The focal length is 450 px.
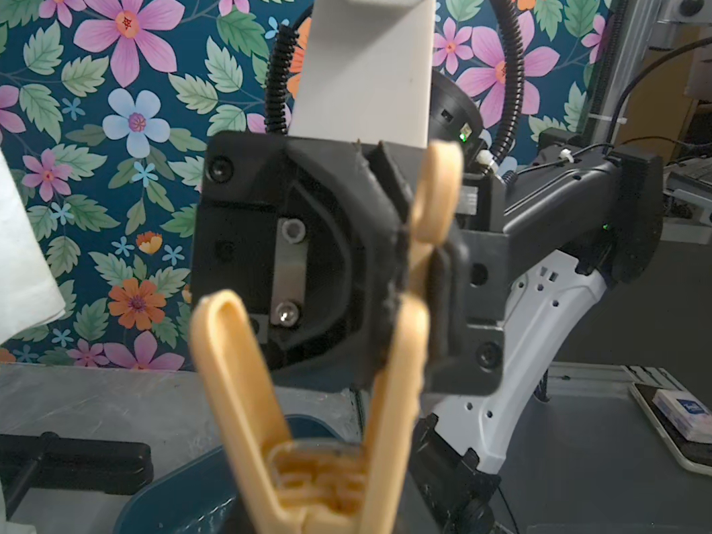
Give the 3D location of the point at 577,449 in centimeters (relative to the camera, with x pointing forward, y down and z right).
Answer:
(70.8, 24.6, 32.1)

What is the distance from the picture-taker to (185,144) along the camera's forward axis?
600 millimetres

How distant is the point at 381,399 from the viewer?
68mm

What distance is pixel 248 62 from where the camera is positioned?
0.562 meters

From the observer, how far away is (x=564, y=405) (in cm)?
79.9

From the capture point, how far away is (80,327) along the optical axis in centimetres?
70.1

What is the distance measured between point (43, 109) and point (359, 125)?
61.2 cm

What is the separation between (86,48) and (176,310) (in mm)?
372

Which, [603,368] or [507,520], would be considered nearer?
[507,520]

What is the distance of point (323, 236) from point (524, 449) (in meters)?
0.672

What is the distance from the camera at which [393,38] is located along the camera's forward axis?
138 millimetres

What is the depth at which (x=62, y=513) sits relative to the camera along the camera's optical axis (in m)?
0.490

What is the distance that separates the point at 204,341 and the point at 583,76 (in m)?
0.717

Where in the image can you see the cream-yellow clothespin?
(336, 475)

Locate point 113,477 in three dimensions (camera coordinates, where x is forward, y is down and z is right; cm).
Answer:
(51.9, 22.0, -27.6)

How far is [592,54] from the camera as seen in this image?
624 millimetres

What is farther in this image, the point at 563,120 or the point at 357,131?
the point at 563,120

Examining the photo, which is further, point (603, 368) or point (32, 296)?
point (603, 368)
